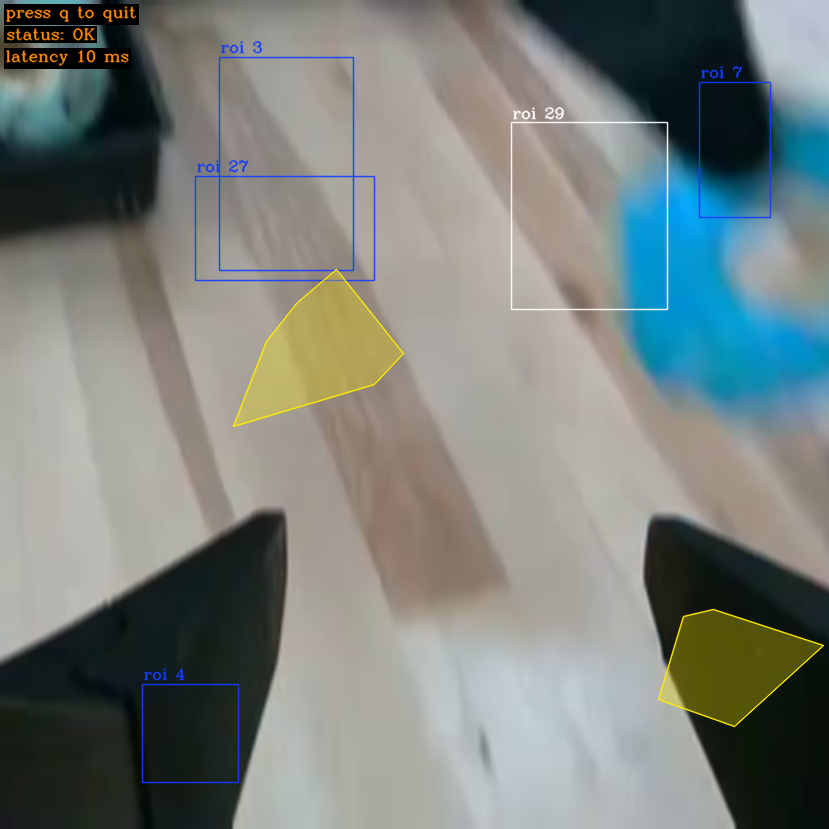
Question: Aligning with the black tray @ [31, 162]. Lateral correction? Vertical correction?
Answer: 163 mm left, 47 mm up.

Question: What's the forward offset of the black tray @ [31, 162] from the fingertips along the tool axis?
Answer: 227 mm.

